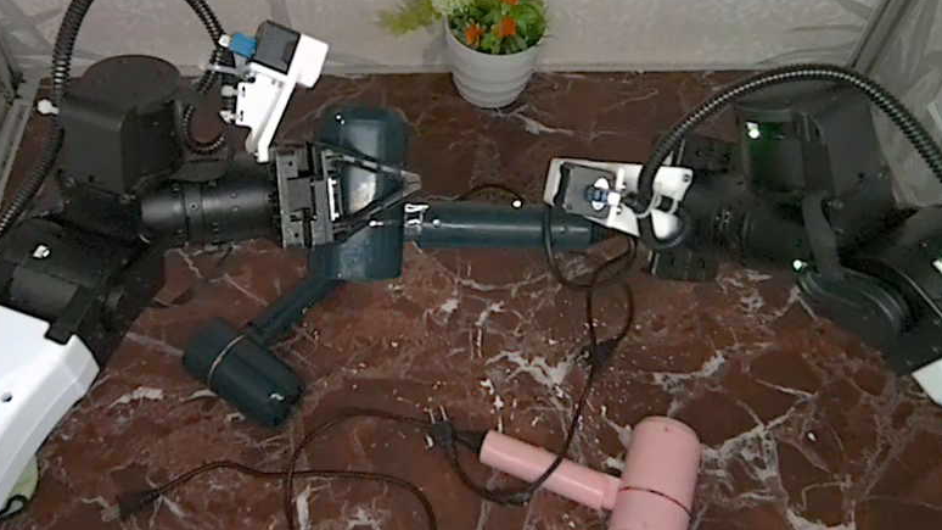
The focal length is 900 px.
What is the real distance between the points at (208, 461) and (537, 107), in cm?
60.6
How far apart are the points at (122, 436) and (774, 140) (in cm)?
70.2
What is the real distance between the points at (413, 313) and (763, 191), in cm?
54.5
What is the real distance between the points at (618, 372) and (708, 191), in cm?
43.3
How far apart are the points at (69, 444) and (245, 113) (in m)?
0.501
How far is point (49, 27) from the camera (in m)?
1.205
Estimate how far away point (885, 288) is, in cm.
45.7
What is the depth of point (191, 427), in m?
0.917
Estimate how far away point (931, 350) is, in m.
0.451
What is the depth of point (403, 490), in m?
0.873
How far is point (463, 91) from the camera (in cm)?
118.6
